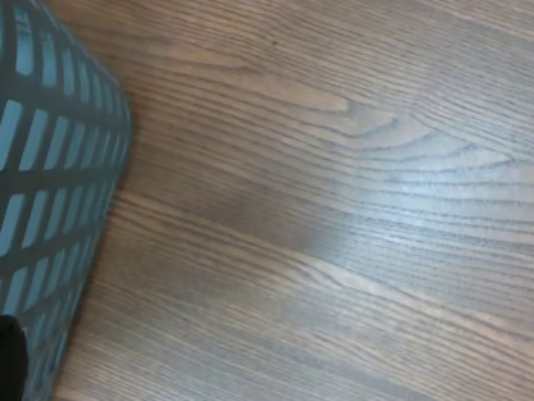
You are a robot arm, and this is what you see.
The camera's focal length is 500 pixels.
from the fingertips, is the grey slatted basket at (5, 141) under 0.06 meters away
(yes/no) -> no
